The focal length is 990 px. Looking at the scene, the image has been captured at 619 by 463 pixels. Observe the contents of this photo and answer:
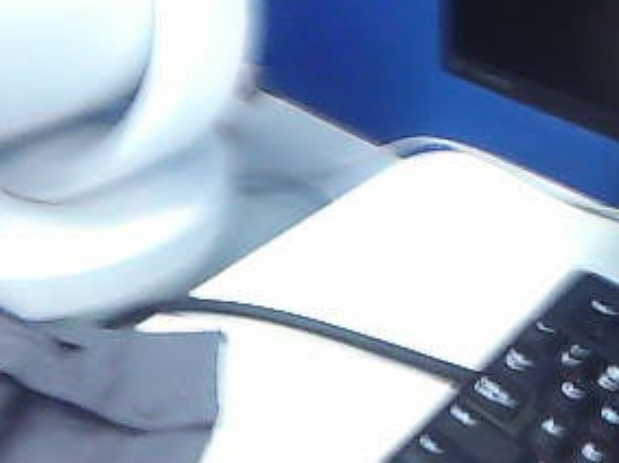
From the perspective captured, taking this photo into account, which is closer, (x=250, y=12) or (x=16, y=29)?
(x=16, y=29)

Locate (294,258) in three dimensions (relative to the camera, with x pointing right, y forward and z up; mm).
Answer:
(-8, 542, -15)

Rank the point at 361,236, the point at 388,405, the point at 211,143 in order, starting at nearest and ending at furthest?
1. the point at 388,405
2. the point at 361,236
3. the point at 211,143

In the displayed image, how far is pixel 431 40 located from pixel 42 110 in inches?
9.81

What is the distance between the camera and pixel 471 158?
2.012ft

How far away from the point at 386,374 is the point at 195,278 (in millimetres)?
164

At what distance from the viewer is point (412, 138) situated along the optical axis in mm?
683

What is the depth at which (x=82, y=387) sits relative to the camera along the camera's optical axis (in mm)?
445

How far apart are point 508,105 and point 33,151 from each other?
0.285 meters

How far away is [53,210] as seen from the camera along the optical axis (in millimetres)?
589

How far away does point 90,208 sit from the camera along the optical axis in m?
0.589

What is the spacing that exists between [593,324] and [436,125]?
0.257 meters

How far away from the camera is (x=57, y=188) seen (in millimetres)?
584

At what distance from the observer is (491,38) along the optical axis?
0.400m

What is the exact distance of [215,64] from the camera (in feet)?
1.729

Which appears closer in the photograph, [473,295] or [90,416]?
[90,416]

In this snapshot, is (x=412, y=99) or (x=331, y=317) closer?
(x=331, y=317)

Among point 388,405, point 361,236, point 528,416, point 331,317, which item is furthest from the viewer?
point 361,236

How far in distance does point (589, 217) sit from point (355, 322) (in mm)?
160

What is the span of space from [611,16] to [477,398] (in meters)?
0.168

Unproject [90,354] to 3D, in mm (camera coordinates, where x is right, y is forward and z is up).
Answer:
(-98, 466, -55)

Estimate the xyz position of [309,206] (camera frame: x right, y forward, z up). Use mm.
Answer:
(0, 660, 17)

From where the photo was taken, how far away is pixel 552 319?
0.447 metres
